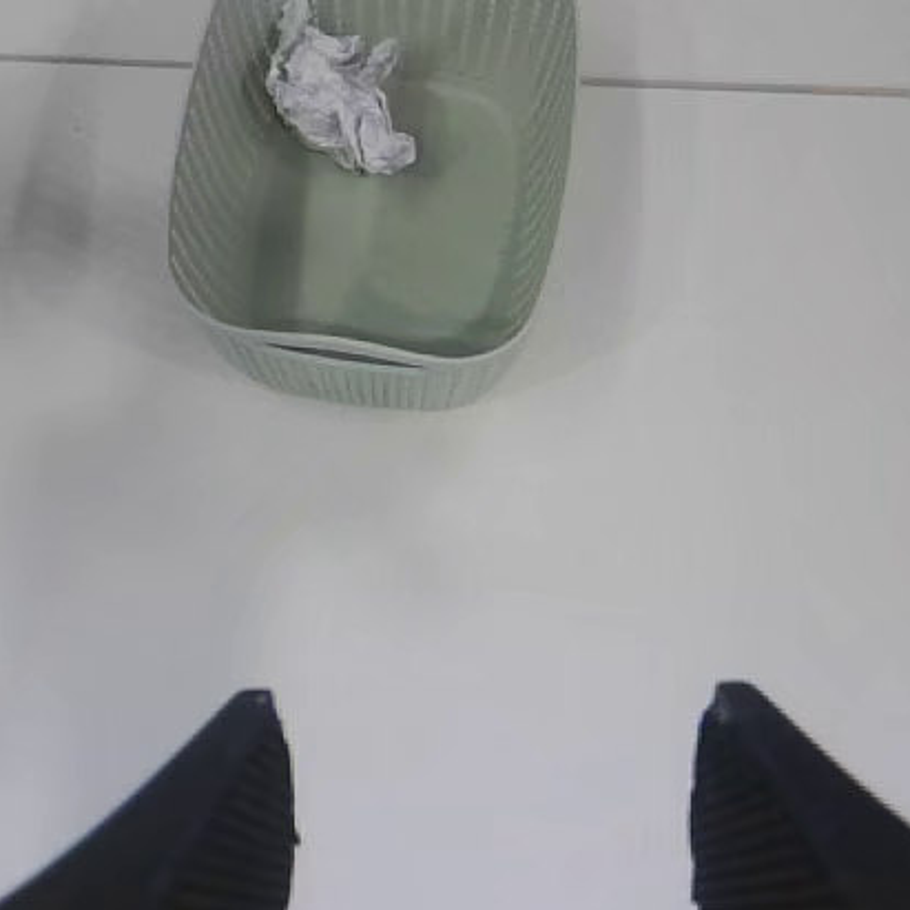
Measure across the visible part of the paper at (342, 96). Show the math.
Physical span ≈ 5.4 cm
Opposite edges: (318, 149), (365, 49)
Span in the image = √((365 - 318)² + (149 - 49)²) = 110 px
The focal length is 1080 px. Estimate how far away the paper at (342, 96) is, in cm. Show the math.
Distance from the camera = focal length × physical span / span in the image = 1080 × 5.4 / 110 = 53.0 cm
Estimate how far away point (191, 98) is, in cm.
44.8
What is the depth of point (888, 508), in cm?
50.9
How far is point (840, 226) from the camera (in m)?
0.551
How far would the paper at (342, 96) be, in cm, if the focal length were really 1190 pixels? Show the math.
Distance from the camera = focal length × physical span / span in the image = 1190 × 5.4 / 110 = 58.4 cm
